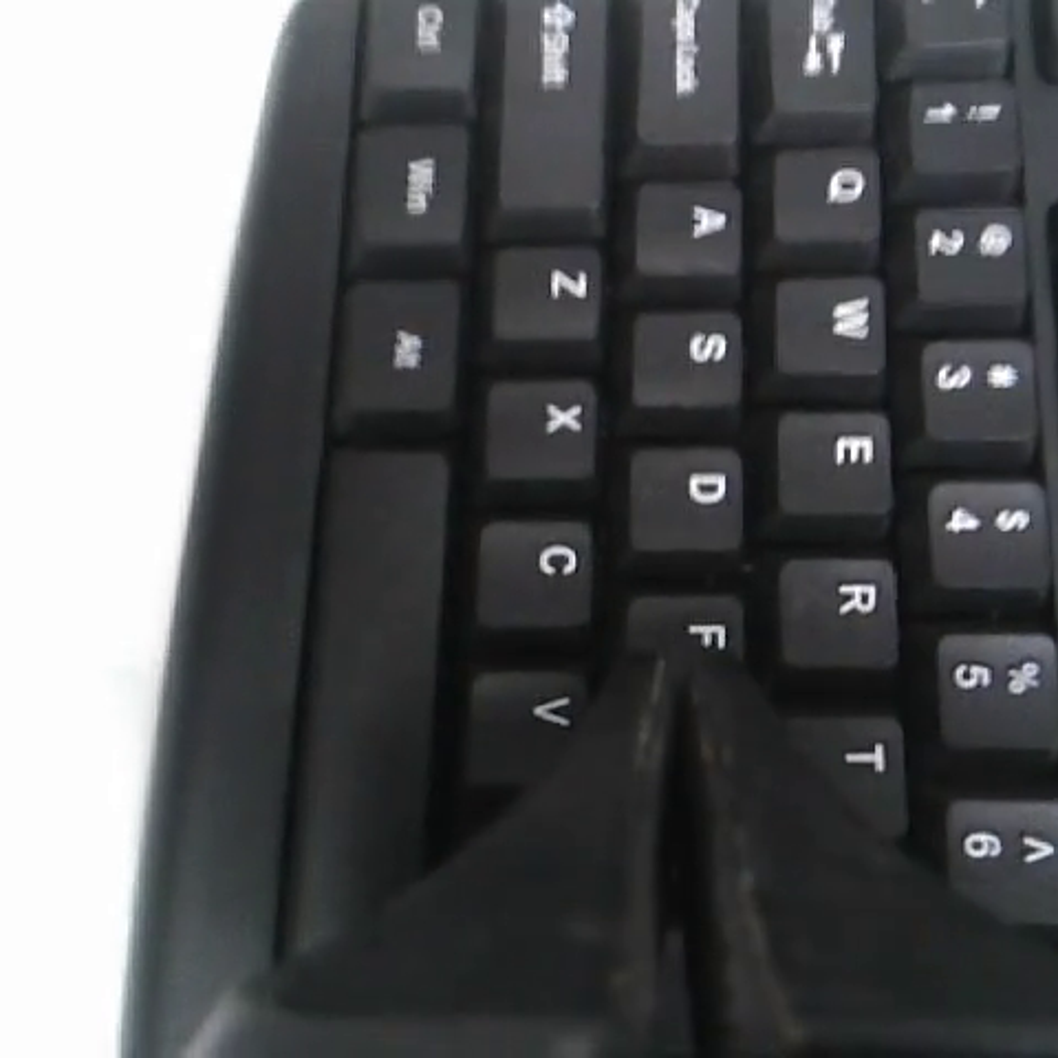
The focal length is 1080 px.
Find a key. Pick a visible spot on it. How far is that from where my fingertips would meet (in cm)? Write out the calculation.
Where the fingertips would meet: pixel (678, 788), depth ≈ 12.0 cm
Key: pixel (549, 192), depth ≈ 14.9 cm
Ahead = object depth − fingertip depth = 14.9 − 12.0 = 2.9 cm
Right of the fingertips ≈ -1.7 cm
Down from the fingertips ≈ -7.4 cm
Total distance = √(ahead² + right² + down²) = √(2.9² + (-1.7)² + (-7.4)²) = 8.1 cm
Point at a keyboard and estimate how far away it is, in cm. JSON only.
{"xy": [794, 336], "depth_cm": 14.3}
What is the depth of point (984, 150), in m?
0.148
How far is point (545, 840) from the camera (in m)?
0.076
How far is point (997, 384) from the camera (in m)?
0.140
